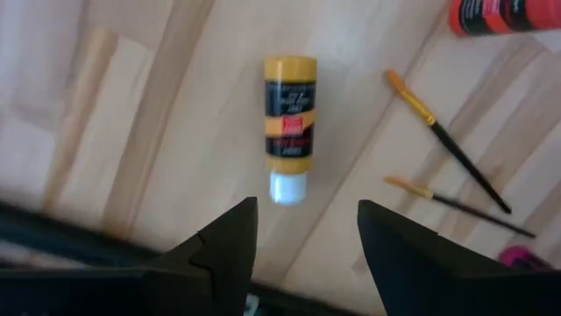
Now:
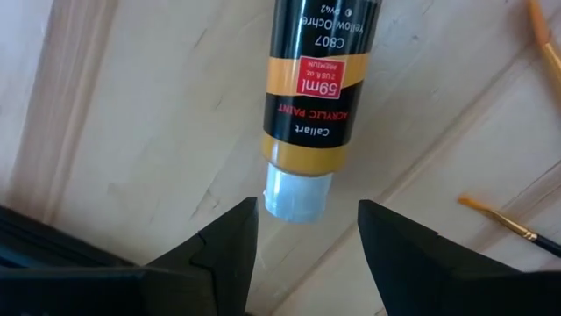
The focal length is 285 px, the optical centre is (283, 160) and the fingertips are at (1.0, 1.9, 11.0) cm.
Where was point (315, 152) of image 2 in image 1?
[295, 161]
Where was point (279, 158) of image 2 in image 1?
[277, 167]
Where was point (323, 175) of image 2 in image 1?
[303, 173]
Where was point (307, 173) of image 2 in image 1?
[293, 173]
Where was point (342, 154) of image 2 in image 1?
[311, 160]
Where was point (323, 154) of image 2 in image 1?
[300, 161]
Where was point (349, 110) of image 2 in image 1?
[309, 137]
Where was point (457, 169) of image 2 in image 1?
[379, 162]
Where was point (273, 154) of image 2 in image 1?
[273, 165]
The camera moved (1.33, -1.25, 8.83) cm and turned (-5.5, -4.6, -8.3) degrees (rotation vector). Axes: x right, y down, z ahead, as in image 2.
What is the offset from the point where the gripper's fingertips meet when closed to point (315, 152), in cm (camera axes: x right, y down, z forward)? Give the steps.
Same point in image 1: (295, 161)
Lens distortion: small
Corrected for the turn = (295, 161) rotated by (5.5, 4.6, 8.3) degrees = (320, 137)
Disparity in y = 137 - 152 = -15 px
Pixels from centre = 137 - 160 = -23 px
Depth = (focal length · move down - pixels from centre · move ahead) / disparity = (285 · (-1.25) - (-23) · 8.83) / (-15) = (-356.25 - (-203.09)) / (-15) = -153.16 / (-15) = 10.2 cm
Right of the camera = (x - centre x) · depth / focal length = (315 - 283) · 10.2 / 285 = 1.1 cm
Down from the camera = (y - centre y) · depth / focal length = (152 - 160) · 10.2 / 285 = -0.3 cm
From the fingertips = (right, down, depth) - fingertips = (1.1, -0.3, 10.2) - (1.0, 1.9, 11.0) = (0.1, -2.2, -0.8) cm
Between the fingers? no
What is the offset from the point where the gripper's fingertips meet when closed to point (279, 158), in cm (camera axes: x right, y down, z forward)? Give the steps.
Same point in image 1: (277, 167)
Lens distortion: small
Corrected for the turn = (277, 167) rotated by (5.5, 4.6, 8.3) degrees = (301, 140)
Disparity in x = 301 - 279 = 22 px
Pixels from centre = 301 - 283 = 18 px
Depth = (focal length · move right - pixels from centre · move ahead) / disparity = (285 · 1.33 - 18 · 8.83) / 22 = (379.05 - 158.94) / 22 = 220.11 / 22 = 10.0 cm
Right of the camera = (x - centre x) · depth / focal length = (279 - 283) · 10.0 / 285 = -0.1 cm
Down from the camera = (y - centre y) · depth / focal length = (158 - 160) · 10.0 / 285 = -0.1 cm
From the fingertips = (right, down, depth) - fingertips = (-0.1, -0.1, 10.0) - (1.0, 1.9, 11.0) = (-1.1, -2.0, -1.0) cm
Between the fingers? no
